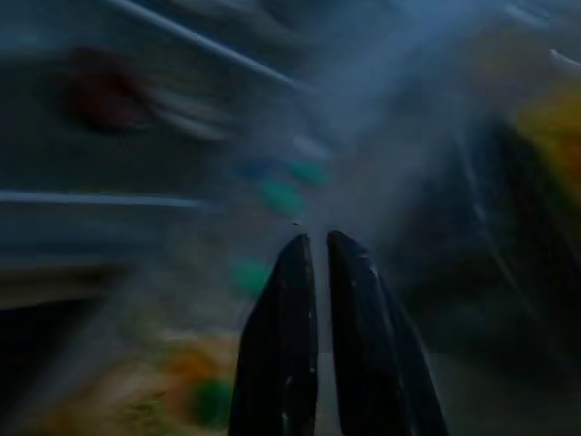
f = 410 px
Please tell me the depth of the spot at pixel [306, 362] as seen from the camera. In m, please. Round it. Answer in JSON. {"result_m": 0.07}
Would you say the spot at pixel [272, 290] lies more than 0.052 m from where the camera is? Answer in JSON. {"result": true}
Estimate the distance between the camera and the spot at pixel [370, 284]. In m, please. Round it. Answer in JSON. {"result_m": 0.08}
Say the depth of the spot at pixel [365, 357]. In m, please. Round it. Answer in JSON. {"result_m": 0.07}
does the spot at pixel [254, 356] sit further than 0.037 m away from the lens
Answer in JSON. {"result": true}
At what distance from the camera does the spot at pixel [354, 432] appear, in m? Round it. Answer in JSON. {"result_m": 0.07}
